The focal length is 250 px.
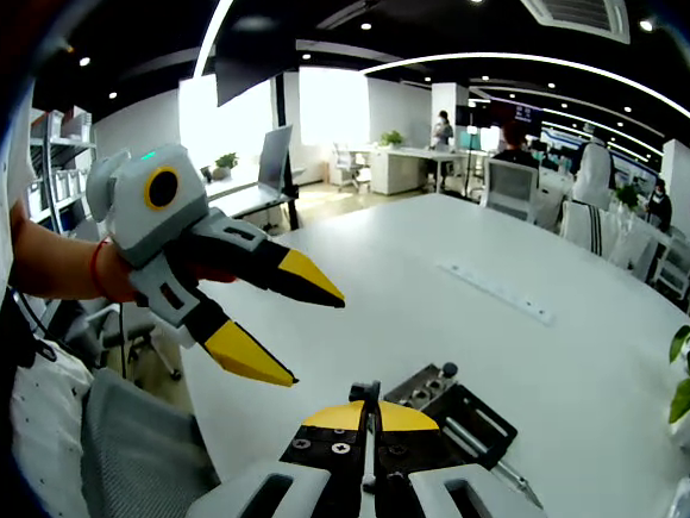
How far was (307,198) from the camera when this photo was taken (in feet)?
14.029

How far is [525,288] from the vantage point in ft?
1.545

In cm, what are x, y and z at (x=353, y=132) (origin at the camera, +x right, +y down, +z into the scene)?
(14.7, -271.8, 496.0)

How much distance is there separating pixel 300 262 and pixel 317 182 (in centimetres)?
530.5

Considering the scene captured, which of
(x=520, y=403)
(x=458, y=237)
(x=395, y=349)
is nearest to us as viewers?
(x=520, y=403)

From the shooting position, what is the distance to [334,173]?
188.42 inches

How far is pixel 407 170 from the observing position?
4.088 m

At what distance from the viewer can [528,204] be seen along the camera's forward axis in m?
1.617

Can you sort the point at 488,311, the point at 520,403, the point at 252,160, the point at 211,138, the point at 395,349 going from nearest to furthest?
the point at 520,403 → the point at 395,349 → the point at 488,311 → the point at 211,138 → the point at 252,160

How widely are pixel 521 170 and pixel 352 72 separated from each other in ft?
14.826

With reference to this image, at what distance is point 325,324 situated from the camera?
1.409 feet

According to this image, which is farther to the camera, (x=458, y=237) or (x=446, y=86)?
(x=446, y=86)

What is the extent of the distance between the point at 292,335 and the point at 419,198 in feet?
3.018

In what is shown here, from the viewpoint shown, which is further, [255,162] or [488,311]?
[255,162]

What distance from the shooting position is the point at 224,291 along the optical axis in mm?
542

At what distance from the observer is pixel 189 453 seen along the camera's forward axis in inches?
8.16

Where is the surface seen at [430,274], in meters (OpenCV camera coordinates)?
(0.191, 0.033, 0.547)

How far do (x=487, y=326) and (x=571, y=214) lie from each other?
0.791 meters

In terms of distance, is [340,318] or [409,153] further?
[409,153]

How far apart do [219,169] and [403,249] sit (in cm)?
277.5

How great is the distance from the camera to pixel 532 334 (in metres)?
0.352

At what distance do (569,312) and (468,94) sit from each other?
643.3 centimetres

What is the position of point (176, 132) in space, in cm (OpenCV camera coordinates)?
(-268.5, -206.1, 299.2)
